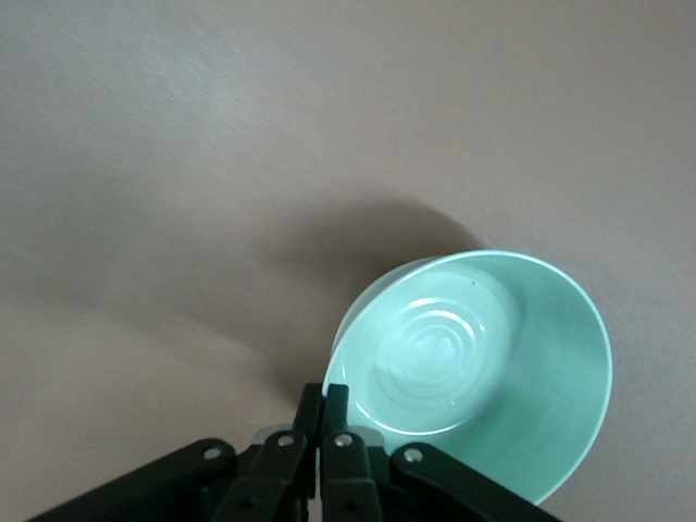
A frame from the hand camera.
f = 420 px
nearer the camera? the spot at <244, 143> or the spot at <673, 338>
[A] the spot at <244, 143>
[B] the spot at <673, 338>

A

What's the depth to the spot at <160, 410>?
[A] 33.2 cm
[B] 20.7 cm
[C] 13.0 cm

B

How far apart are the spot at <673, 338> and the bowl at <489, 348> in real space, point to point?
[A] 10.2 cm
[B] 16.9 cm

A

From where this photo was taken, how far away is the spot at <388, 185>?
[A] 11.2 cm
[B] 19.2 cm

B

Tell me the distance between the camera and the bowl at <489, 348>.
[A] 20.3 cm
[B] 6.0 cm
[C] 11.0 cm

A

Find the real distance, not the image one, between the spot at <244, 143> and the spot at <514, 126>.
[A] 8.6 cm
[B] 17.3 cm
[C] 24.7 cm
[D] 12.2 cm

D

